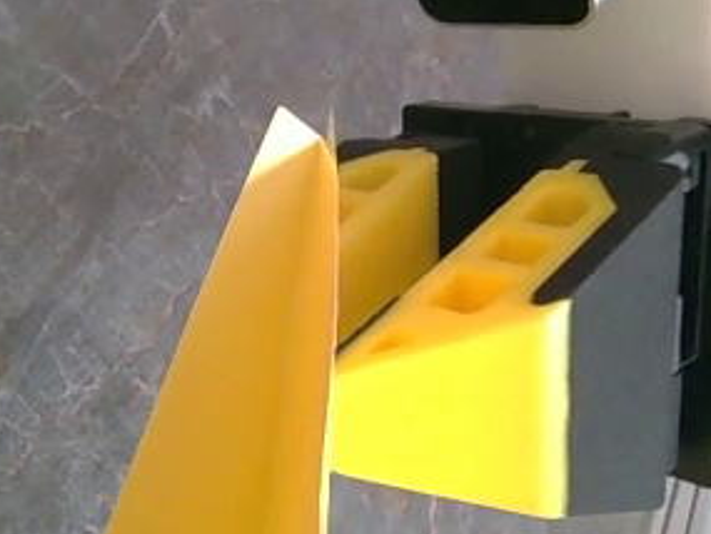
**Compared with point 233,203, is point 619,155 closer to the camera? Yes or no?**
yes

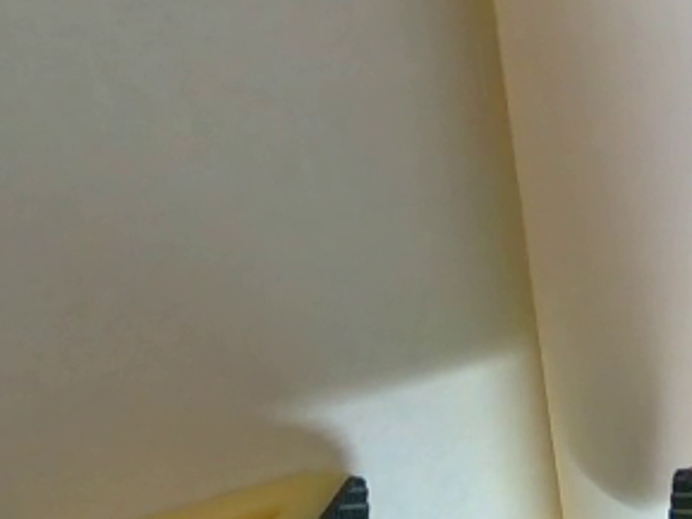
**Compared with point 140,151, is point 578,458 closer to the camera? Yes or no?**
no

